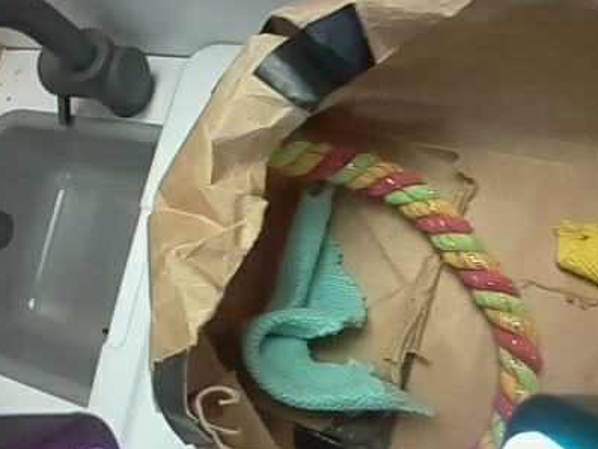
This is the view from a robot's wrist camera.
Q1. What is the true 3D distance from the spot at (387, 97) to the spot at (500, 312)?
A1. 120 millimetres

Q2. What is the true 3D distance from the spot at (383, 234) to the spot at (555, 47)?
A2. 111 millimetres

Q3. What is the true 3D distance from the spot at (207, 139) to the spot at (23, 50)?
A3. 309 millimetres

Q4. How far into the scene is the spot at (500, 312), counting from the camera?
A4. 213 millimetres

